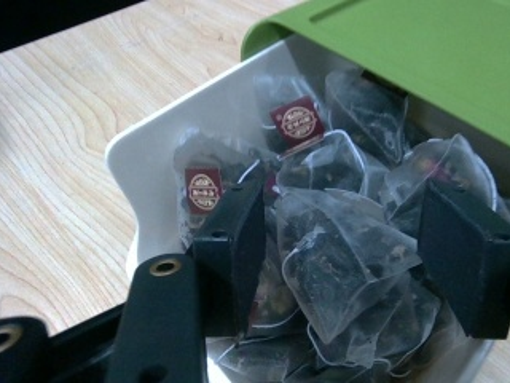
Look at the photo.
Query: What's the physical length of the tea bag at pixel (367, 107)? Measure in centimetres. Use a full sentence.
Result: The longest side of the tea bag at pixel (367, 107) is approximately 3.6 cm.
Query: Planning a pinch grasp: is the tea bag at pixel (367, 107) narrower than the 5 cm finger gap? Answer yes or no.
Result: Yes.
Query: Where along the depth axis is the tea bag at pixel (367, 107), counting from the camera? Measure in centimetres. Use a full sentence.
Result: The scene depth at the tea bag at pixel (367, 107) is 13.3 cm.
